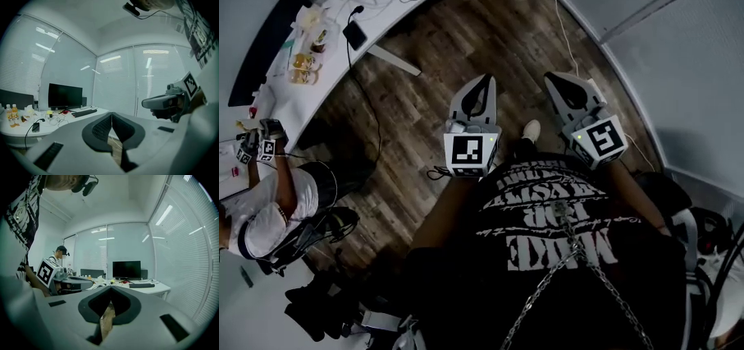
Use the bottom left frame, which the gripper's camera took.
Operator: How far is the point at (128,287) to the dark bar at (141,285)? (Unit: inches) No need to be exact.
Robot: About 9 in.
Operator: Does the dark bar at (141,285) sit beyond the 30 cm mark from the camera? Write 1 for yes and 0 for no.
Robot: 1
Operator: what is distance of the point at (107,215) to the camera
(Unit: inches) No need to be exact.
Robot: Its depth is about 55 in.
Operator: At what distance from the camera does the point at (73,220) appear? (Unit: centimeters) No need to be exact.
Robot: Depth: 175 cm.
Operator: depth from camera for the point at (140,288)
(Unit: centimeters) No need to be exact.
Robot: Looks like 75 cm.
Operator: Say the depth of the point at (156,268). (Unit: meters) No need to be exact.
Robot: Estimated at 1.00 m.
